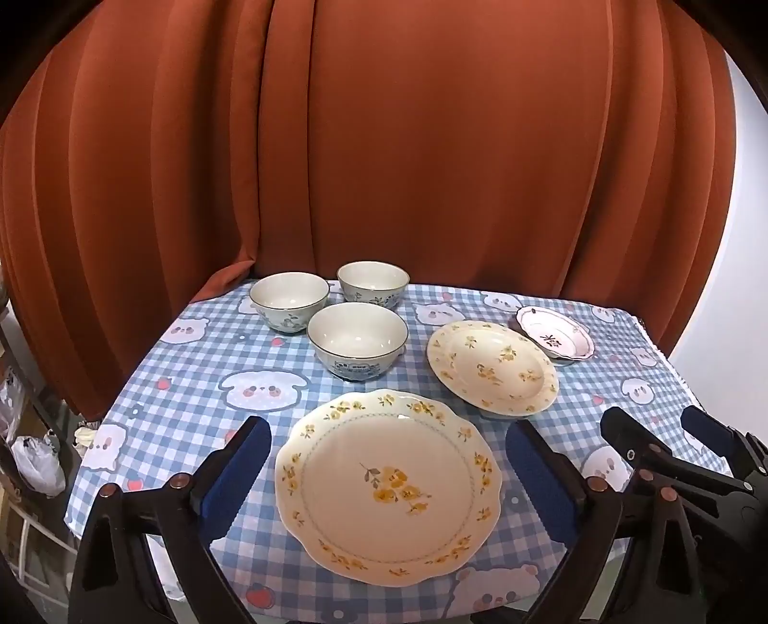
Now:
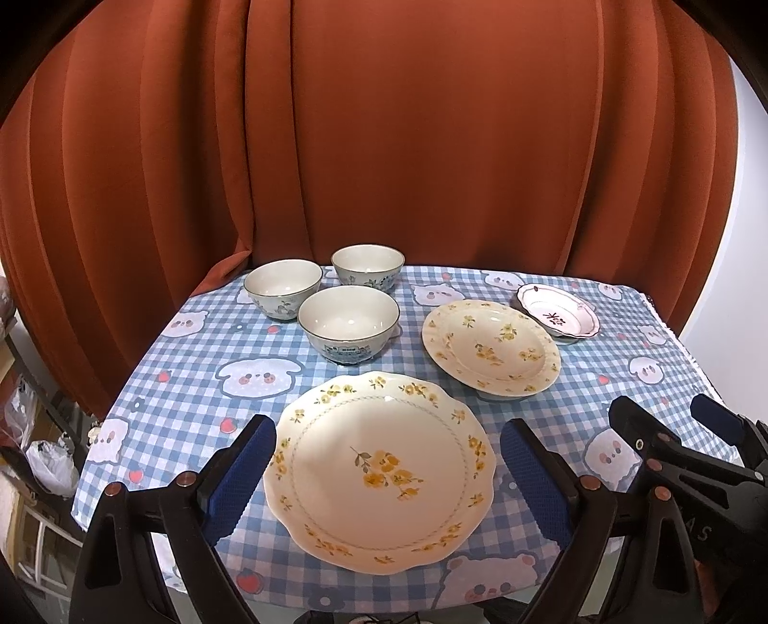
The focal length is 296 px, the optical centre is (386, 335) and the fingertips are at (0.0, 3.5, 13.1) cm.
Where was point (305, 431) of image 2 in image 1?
[315, 447]
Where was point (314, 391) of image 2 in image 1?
[324, 407]
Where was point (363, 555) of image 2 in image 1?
[378, 568]
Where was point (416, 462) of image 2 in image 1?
[424, 478]
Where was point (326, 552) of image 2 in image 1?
[342, 566]
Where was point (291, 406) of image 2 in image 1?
[301, 422]
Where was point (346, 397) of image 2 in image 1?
[355, 414]
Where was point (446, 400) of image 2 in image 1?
[453, 418]
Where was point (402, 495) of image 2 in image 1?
[412, 510]
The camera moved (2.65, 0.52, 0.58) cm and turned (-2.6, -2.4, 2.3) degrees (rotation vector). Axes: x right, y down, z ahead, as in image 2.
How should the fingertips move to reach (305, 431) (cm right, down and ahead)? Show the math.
Same point in image 1: (315, 447)
Lens distortion: small
With the camera's turn undone = (315, 447) rotated by (2.6, 2.4, -2.3) degrees = (333, 433)
Shift in x = 333 - 305 = 28 px
Pixels from centre = 333 - 386 = -53 px
Depth = (focal length * move right - pixels from centre * move ahead) / shift = (296 * 2.65 - (-53) * 0.58) / 28 = (784.4 - (-30.74)) / 28 = 815.14 / 28 = 29.1 cm
Right of the camera: about -8.5 cm
Down from the camera: about 10.2 cm
Offset = (right, down, depth) - fingertips = (-8.5, 10.2, 29.1) - (0.0, 3.5, 13.1) = (-8.5, 6.7, 16.0) cm
Would closing now pinch that exact spot? no
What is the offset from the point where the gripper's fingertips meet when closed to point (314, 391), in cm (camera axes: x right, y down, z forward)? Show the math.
Same point in image 1: (324, 407)
Lens distortion: small
With the camera's turn undone = (324, 407) rotated by (2.6, 2.4, -2.3) degrees = (340, 395)
Shift in x = 340 - 314 = 26 px
Pixels from centre = 340 - 386 = -46 px
Depth = (focal length * move right - pixels from centre * move ahead) / shift = (296 * 2.65 - (-46) * 0.58) / 26 = (784.4 - (-26.68)) / 26 = 811.08 / 26 = 31.2 cm
Right of the camera: about -7.9 cm
Down from the camera: about 6.1 cm
Offset = (right, down, depth) - fingertips = (-7.9, 6.1, 31.2) - (0.0, 3.5, 13.1) = (-7.9, 2.6, 18.1) cm
Would closing now pinch that exact spot? no
